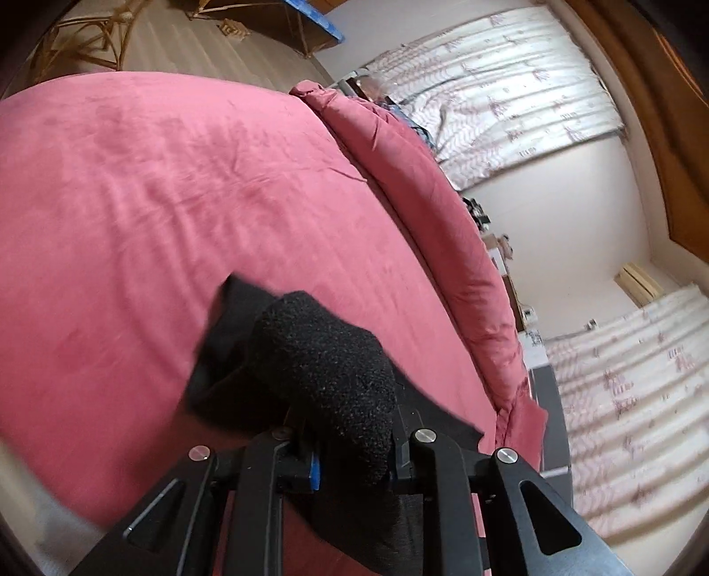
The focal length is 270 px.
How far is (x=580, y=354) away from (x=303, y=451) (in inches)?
98.02

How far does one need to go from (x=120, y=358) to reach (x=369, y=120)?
2.518ft

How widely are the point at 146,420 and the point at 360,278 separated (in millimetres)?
407

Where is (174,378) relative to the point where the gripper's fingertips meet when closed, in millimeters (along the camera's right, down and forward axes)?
(-153, 25, 65)

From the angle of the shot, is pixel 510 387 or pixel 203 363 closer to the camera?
pixel 203 363

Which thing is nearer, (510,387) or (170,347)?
(170,347)

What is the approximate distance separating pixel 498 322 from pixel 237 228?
952 millimetres

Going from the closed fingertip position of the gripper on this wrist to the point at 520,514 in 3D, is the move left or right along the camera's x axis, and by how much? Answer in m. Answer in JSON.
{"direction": "right", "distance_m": 0.041}

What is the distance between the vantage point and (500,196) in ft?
7.765

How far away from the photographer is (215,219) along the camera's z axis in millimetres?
277

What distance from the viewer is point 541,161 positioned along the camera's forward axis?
200.4 cm

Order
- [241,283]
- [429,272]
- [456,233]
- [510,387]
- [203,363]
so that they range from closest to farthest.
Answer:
[203,363] < [241,283] < [456,233] < [429,272] < [510,387]

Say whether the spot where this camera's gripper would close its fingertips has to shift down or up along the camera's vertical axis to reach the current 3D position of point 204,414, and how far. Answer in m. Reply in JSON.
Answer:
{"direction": "down", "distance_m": 0.057}

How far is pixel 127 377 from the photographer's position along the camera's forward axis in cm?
16.1

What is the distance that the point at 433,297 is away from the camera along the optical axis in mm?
823

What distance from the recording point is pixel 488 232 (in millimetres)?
2594

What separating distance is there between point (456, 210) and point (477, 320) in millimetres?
405

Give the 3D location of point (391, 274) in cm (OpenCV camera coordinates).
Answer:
(9.1, -7.7, 61.8)

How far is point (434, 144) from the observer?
2105 mm

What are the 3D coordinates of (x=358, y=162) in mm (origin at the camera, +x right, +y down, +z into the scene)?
(17, -413, 695)

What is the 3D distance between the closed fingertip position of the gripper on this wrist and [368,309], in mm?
360

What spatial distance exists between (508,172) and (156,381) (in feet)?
10.023

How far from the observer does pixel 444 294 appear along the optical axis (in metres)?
0.899

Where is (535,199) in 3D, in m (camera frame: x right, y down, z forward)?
(1.920, -1.143, 2.228)

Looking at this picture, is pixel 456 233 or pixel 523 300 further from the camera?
pixel 523 300

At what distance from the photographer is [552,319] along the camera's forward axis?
2.466 metres

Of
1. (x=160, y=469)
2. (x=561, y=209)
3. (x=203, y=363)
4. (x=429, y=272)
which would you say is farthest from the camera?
(x=561, y=209)
